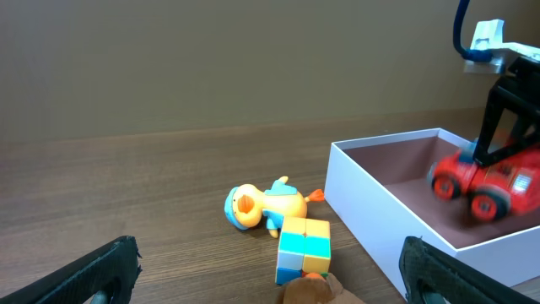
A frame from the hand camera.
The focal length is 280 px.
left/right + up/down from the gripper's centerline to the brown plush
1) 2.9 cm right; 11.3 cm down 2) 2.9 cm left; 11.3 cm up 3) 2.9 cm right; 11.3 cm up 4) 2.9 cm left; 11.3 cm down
1)

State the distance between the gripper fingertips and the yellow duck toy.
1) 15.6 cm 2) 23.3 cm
2)

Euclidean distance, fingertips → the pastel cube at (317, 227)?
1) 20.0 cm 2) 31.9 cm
1)

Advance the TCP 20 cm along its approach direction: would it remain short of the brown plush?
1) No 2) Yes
1)

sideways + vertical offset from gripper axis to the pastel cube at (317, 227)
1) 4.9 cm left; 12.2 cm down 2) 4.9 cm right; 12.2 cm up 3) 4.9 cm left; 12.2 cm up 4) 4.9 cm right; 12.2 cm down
4)

